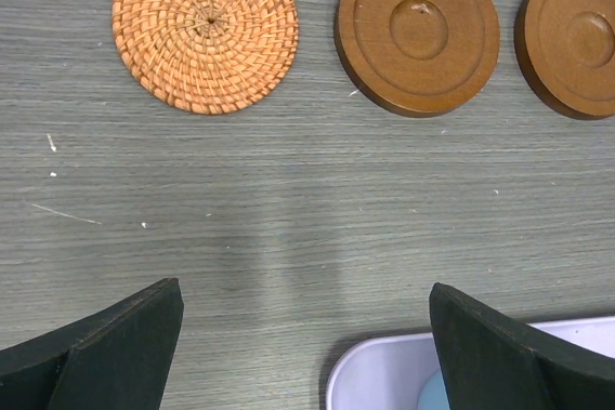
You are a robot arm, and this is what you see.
> Estimate depth: the woven coaster seen at (205,40).
[A] 24.6 centimetres
[B] 13.4 centimetres
[A]
> Determine the left-right offset of the woven coaster seen at (205,40) from the fingertips.
[A] 6.0 centimetres right
[B] 6.0 centimetres left
[B]
> Left or right: which way must the jaws travel to line up with the brown coasters seen at (418,44)?
[A] left
[B] right
[B]
> From this vantage point, how far off is the brown coasters seen at (418,44)?
[A] 41.1 centimetres
[B] 17.5 centimetres
[C] 26.8 centimetres
[D] 11.4 centimetres
[C]
